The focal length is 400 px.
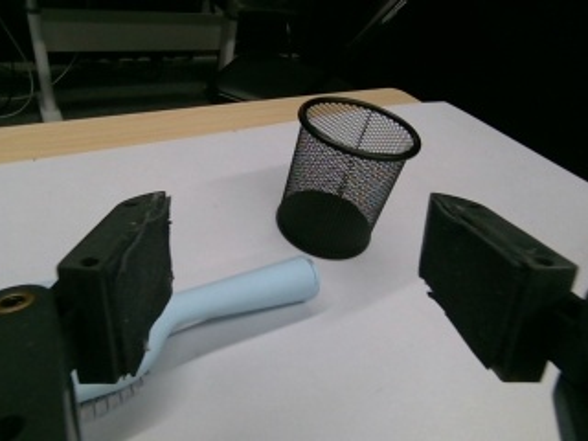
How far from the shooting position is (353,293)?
0.983ft

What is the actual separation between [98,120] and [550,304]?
0.472 metres

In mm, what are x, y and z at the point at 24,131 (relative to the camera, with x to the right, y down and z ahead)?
(-278, -92, 393)

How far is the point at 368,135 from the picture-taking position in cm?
33.1

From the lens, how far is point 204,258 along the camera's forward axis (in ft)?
0.959

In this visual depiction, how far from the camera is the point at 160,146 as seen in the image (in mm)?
390

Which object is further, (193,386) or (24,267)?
(24,267)

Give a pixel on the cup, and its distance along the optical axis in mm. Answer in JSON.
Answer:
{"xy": [348, 173], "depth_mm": 271}

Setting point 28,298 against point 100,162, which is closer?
point 28,298

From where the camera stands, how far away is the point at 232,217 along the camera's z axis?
1.093ft

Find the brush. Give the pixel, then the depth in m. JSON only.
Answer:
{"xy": [250, 291], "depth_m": 0.245}

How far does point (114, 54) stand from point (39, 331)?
2214 mm

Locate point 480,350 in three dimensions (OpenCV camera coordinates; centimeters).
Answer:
(3.8, 2.7, 8.4)

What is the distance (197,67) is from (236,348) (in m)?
2.184

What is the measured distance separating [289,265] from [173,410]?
10.9 centimetres

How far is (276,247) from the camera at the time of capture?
1.045 feet

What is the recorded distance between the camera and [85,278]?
0.066 m

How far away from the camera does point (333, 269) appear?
314 mm

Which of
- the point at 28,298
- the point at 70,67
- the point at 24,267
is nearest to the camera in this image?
the point at 28,298
